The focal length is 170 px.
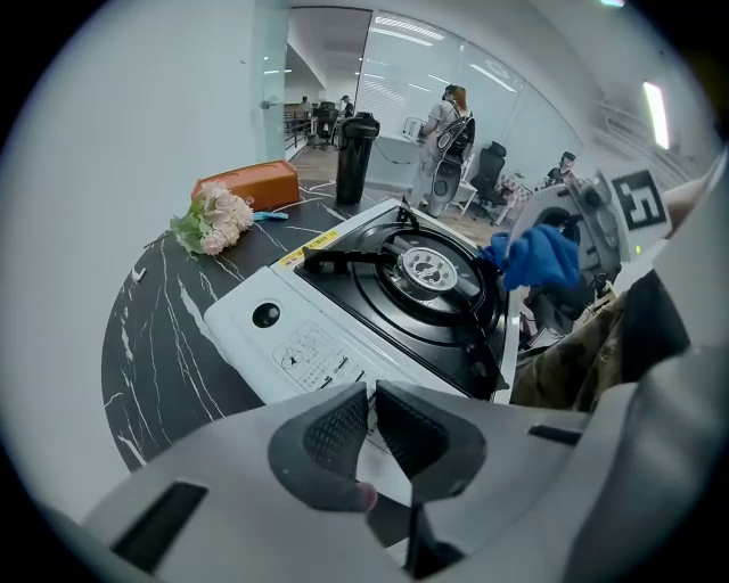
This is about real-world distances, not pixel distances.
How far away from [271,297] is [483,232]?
8.799 ft

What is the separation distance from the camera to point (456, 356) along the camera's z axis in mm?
136

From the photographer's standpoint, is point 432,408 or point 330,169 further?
point 330,169

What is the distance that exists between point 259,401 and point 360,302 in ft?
0.508

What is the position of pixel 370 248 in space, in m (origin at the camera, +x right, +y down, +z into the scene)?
(0.004, -0.050, 0.184)

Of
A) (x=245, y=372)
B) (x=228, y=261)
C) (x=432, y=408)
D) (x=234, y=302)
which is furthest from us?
(x=228, y=261)

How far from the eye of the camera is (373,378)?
0.121 metres

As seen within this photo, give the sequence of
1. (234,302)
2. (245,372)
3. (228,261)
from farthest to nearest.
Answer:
(228,261) → (234,302) → (245,372)

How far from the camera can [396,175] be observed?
2.000 meters

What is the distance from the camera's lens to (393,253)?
0.596 feet

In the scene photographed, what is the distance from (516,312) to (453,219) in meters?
2.368

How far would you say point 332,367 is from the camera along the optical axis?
12.2cm

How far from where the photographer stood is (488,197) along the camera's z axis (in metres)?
2.055

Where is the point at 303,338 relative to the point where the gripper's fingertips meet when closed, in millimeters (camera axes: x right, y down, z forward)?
(-58, -19, 18)

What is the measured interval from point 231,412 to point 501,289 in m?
0.355

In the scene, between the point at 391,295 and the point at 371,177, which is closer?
the point at 391,295

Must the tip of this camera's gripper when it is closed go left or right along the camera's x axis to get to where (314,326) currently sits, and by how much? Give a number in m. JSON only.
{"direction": "left", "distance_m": 0.050}

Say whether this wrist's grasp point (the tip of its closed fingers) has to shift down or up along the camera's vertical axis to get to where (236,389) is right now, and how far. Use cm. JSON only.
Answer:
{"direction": "down", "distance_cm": 5.4}

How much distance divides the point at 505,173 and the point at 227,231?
11.171ft

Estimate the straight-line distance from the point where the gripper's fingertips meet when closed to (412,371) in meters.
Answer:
0.033

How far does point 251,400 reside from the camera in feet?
0.488

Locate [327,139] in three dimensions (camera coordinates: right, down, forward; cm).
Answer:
(-92.5, -359.7, 312.2)

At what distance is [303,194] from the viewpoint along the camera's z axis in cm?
41.8

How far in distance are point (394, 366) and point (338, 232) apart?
16.0 centimetres

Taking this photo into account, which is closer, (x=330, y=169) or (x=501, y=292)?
(x=501, y=292)

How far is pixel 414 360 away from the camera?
131 millimetres

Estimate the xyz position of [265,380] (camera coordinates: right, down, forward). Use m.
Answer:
(-0.071, 0.061, 0.104)
